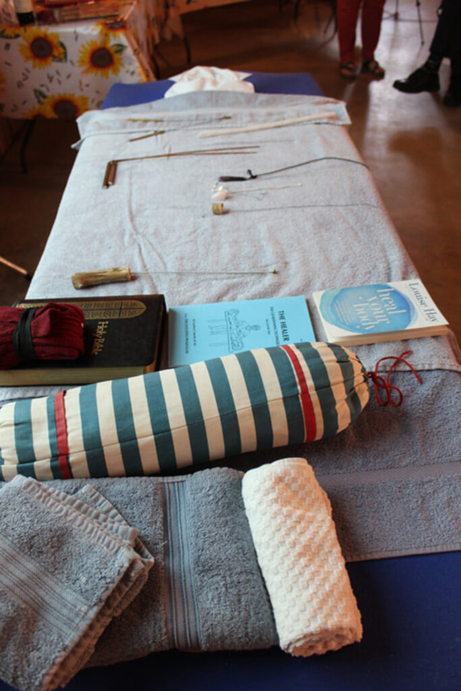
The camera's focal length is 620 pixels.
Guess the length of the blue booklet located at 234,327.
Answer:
0.238 m.
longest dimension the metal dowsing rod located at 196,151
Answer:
0.350 m.
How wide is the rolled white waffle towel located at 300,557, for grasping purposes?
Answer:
0.094 m.
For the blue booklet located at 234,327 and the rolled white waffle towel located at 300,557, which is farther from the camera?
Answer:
The blue booklet.
